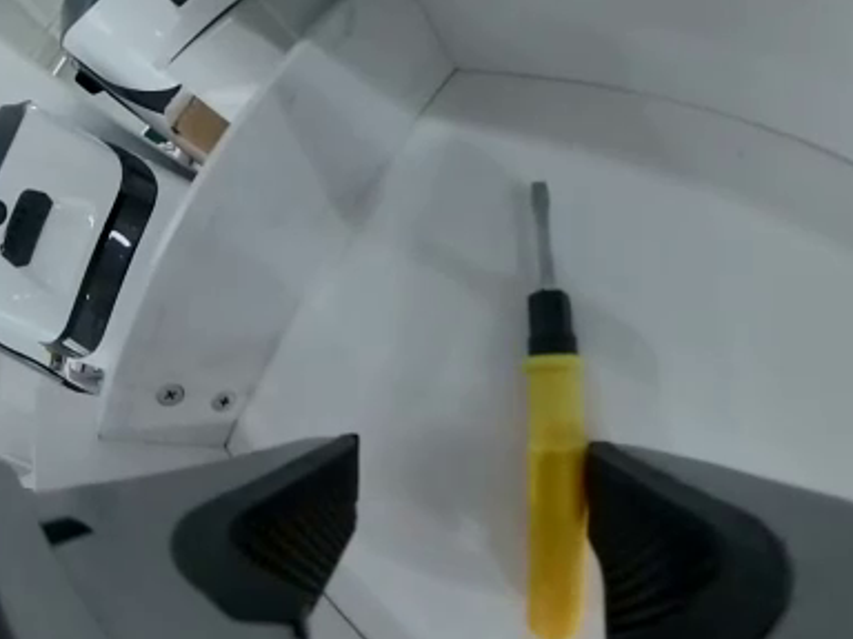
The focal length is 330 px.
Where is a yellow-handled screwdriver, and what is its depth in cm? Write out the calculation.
Location: (554, 464)
Endpoints: (527, 412), (583, 412)
Size in the image = 583 - 527 = 56 px
True size ≈ 1.8 cm
Depth = focal length × true size / size in the image = 330 × 1.8 / 56 = 10.6 cm
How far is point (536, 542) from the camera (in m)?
0.098
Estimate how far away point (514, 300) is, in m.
0.133
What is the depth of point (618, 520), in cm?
6.6
